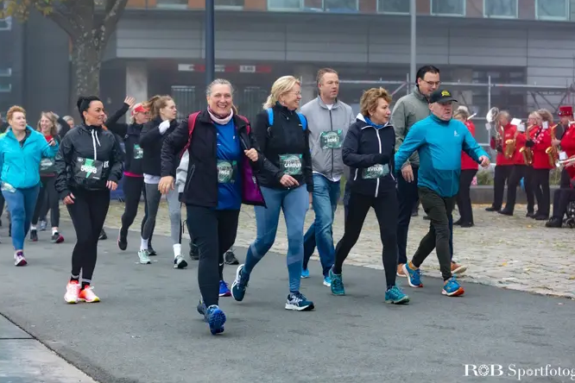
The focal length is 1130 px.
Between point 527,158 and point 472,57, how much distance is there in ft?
84.1

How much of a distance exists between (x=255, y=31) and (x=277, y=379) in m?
37.2

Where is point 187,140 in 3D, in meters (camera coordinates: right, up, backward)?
(-0.70, 0.36, -7.91)

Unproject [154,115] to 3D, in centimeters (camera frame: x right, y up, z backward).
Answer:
(-149, 85, -1263)

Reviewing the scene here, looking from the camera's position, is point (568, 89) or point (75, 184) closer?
point (75, 184)

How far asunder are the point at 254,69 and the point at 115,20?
16.6m

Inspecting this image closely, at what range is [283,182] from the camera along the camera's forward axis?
8516mm

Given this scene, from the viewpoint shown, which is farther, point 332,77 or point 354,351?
point 332,77

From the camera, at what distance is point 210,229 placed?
7860mm

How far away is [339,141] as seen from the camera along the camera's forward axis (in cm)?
1001

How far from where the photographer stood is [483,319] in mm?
8254

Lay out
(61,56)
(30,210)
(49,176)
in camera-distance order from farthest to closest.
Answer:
(61,56) → (49,176) → (30,210)

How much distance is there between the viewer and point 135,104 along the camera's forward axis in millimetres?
13361

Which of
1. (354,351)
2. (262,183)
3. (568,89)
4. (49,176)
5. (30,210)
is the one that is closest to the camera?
(354,351)

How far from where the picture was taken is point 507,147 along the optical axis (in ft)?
65.0

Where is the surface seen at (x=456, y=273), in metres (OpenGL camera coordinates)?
(1.65, -0.81, -11.01)

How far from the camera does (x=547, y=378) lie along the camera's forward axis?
6.06 metres

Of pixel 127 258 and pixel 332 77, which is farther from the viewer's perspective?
pixel 127 258

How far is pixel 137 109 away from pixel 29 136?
1.31 meters

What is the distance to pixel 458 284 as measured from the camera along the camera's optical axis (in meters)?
9.63

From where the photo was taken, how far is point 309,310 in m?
8.82

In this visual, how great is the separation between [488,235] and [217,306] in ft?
28.5

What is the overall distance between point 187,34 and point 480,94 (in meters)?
13.0
